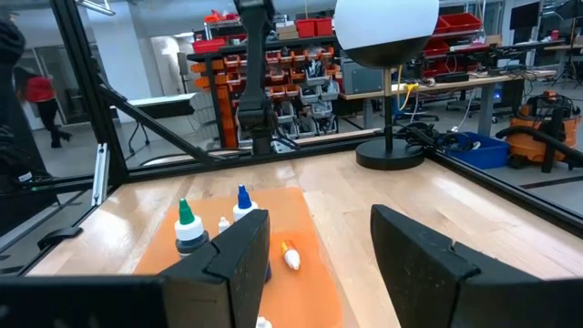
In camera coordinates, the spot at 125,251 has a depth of 0.45m.
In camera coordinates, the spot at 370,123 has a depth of 2.61m.
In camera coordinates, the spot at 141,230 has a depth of 0.50m.
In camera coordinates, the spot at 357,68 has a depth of 2.29m.
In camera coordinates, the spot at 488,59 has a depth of 3.30m.
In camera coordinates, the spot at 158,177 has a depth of 0.74m.
